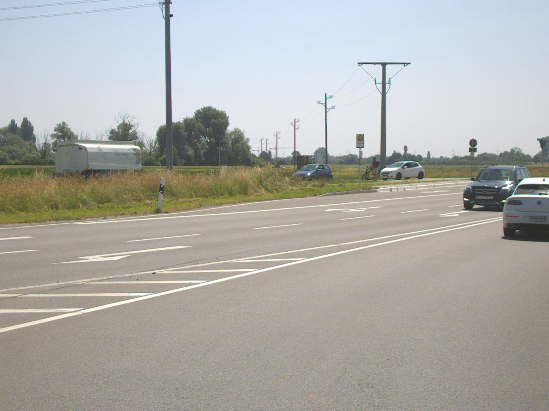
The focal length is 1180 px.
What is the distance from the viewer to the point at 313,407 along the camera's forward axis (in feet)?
25.8

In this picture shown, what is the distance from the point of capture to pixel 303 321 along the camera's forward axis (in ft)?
39.2

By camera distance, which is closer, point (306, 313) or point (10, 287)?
point (306, 313)

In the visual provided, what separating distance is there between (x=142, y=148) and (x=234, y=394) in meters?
60.7

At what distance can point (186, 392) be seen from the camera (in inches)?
319

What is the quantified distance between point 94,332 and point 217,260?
28.0 ft

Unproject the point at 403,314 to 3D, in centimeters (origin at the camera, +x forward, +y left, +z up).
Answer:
(1299, -141, -119)

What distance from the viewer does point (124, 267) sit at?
17.2m

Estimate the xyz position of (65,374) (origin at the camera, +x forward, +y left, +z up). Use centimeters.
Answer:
(879, 157, -126)

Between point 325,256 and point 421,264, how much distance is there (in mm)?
1819

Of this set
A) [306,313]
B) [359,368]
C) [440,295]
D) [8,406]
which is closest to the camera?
[8,406]

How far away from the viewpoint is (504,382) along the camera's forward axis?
9.07 metres

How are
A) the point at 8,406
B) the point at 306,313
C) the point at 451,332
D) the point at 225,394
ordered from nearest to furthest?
the point at 8,406 < the point at 225,394 < the point at 451,332 < the point at 306,313

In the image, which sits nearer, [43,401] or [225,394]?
[43,401]

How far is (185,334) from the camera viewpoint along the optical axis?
1084 centimetres

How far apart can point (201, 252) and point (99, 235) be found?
13.9 feet

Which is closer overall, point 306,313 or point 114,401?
point 114,401

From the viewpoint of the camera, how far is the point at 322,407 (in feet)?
25.8

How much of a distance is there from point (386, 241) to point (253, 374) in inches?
641

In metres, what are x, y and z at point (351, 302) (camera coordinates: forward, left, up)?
(13.94, -0.91, -1.14)

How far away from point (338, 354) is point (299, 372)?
0.96 m

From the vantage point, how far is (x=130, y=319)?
11.9 metres

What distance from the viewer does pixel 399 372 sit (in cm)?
932
